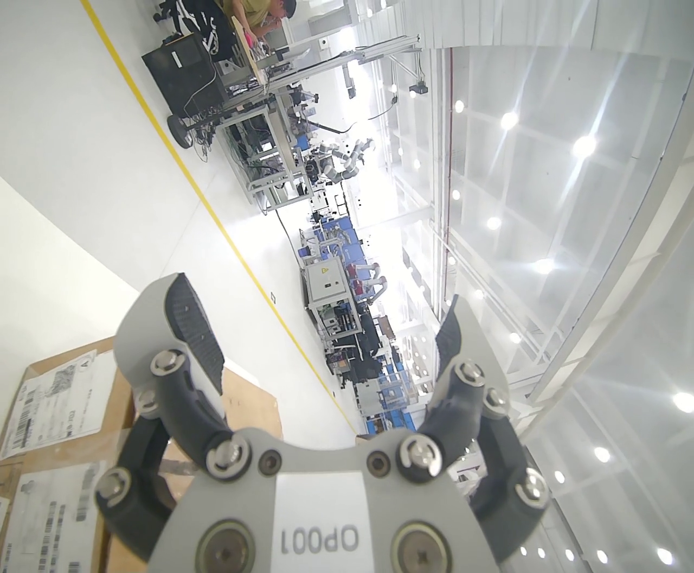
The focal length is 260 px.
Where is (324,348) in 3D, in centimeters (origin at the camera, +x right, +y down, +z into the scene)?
(-10.9, 137.7, 537.9)

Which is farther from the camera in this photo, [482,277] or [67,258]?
[482,277]

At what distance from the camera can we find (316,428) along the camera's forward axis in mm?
3365

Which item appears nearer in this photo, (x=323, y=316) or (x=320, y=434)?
(x=320, y=434)

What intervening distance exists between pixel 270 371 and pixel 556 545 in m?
7.542

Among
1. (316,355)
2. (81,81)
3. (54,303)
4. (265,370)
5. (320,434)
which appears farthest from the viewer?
(316,355)

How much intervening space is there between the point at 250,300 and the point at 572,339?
4.350m

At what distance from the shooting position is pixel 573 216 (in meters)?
3.246

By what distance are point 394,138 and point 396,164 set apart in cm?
59.6

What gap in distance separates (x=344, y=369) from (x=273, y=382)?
3124 millimetres

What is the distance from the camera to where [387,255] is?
694.3 cm

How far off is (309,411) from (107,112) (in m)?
3.368

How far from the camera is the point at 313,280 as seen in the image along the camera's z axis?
510.2 cm

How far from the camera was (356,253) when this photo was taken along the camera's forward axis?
20.642 ft

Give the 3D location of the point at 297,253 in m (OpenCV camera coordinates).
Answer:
(-0.706, -0.633, 5.676)

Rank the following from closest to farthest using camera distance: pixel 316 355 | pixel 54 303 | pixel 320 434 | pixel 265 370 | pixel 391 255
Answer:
pixel 54 303 → pixel 265 370 → pixel 320 434 → pixel 316 355 → pixel 391 255

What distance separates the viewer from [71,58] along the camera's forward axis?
1076 mm

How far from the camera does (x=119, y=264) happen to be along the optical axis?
1142 mm

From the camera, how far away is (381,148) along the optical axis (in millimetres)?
6381

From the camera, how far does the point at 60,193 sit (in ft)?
3.075

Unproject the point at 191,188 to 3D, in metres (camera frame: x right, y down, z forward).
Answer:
(-1.079, -0.733, 1.994)

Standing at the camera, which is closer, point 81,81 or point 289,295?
point 81,81

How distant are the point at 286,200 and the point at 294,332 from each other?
2.046 m
